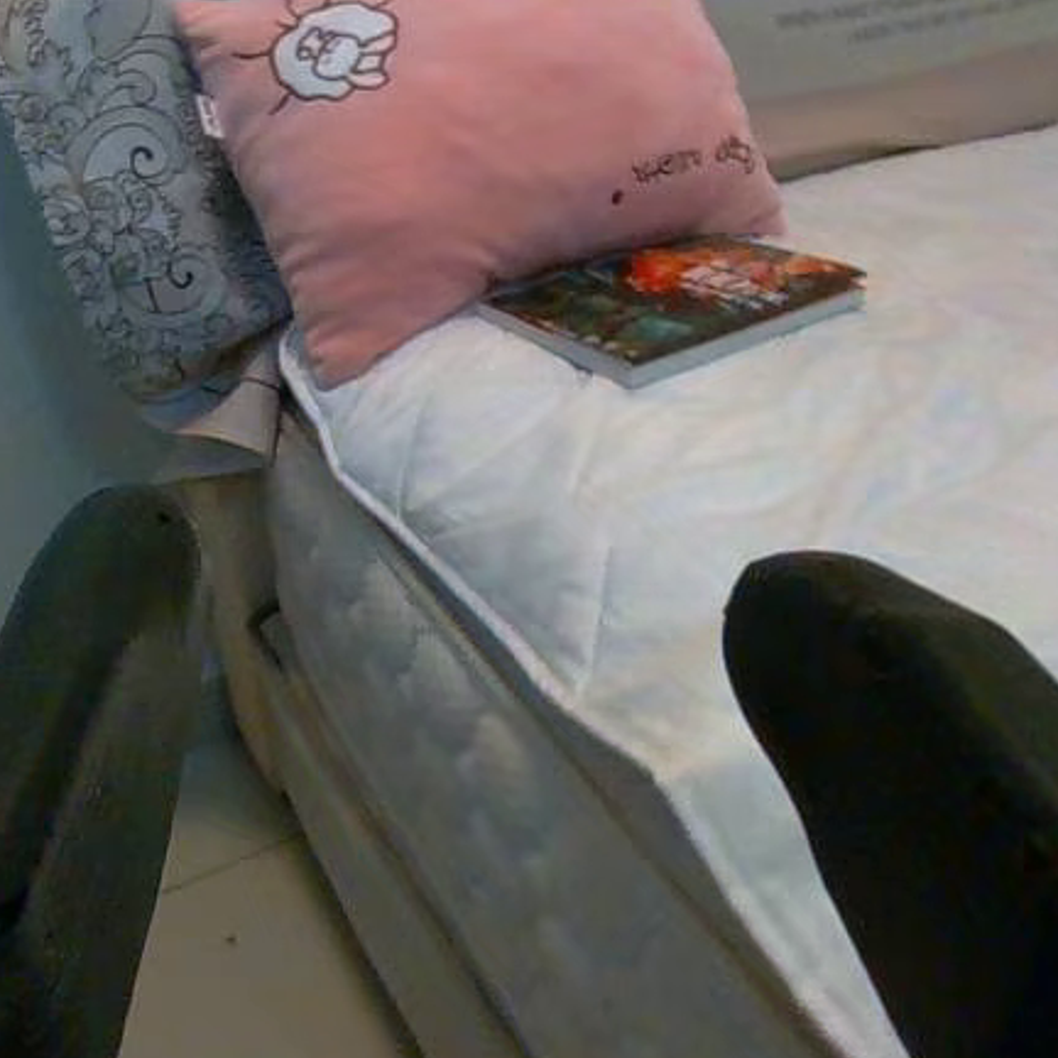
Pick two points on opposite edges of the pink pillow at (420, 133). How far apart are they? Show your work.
True span ≈ 34.3 cm
Endpoints: (249, 193), (713, 31)
Apparent span = √((713 − 249)² + (193 − 31)²) = 491 px
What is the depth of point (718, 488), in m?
0.45
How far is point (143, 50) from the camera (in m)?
0.65
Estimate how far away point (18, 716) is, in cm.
6.6
